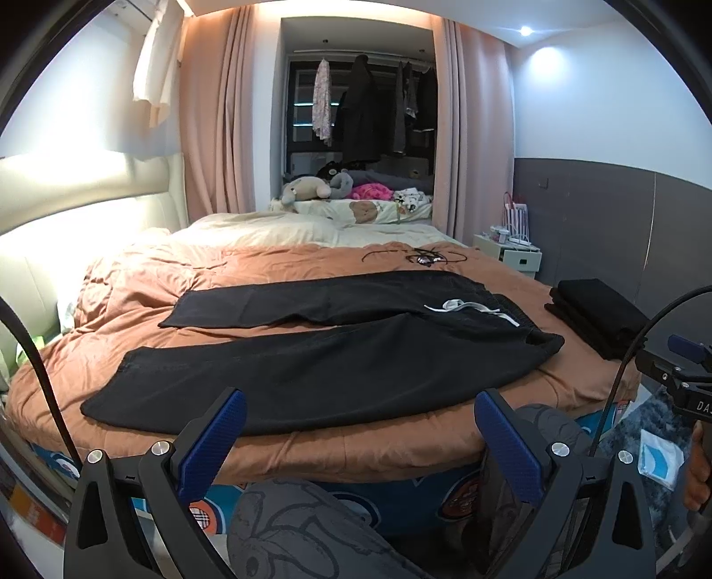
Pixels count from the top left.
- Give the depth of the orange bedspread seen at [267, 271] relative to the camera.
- Approximately 87.1 centimeters.
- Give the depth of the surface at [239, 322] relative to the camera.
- That's 59.2 centimeters.
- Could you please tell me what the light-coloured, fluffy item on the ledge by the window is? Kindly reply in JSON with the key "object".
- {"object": "stuffed toy"}
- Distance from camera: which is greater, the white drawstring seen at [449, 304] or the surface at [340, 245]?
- That would be the surface at [340, 245].
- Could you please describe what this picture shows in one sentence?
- The picture shows a bedroom seen from between gripper jaws, with a pair of black trousers laid out on a bed, pink curtains around a window, and clothes hanging in front of the window.
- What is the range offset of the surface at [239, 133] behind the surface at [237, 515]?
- By about 119.1 centimeters.
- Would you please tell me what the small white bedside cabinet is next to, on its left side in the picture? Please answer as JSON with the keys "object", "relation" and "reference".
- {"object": "small white bedside cabinet", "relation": "next to", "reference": "bed"}
